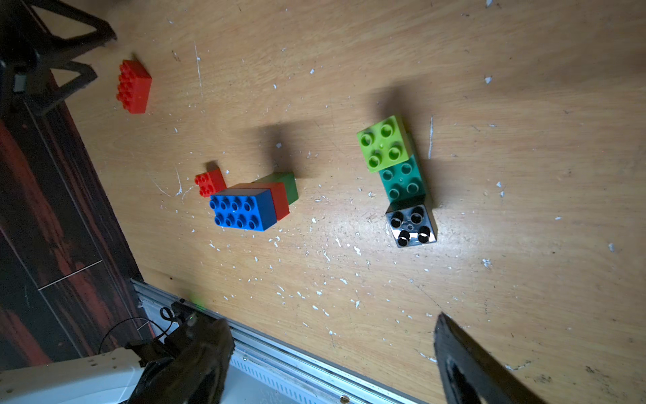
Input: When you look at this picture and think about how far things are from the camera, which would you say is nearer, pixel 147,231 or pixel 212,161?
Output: Pixel 212,161.
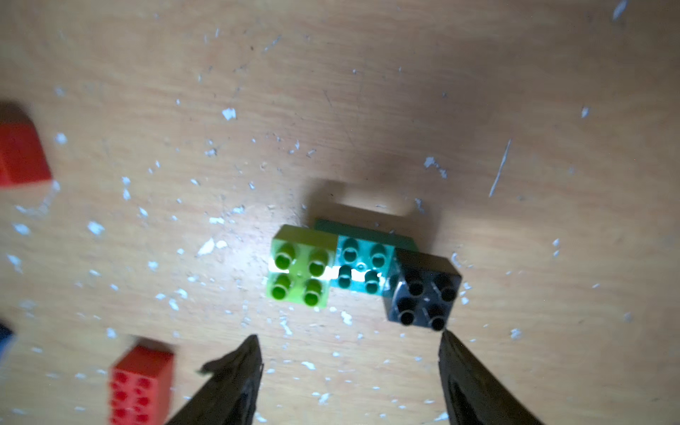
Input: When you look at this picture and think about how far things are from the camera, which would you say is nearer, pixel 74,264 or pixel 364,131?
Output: Pixel 364,131.
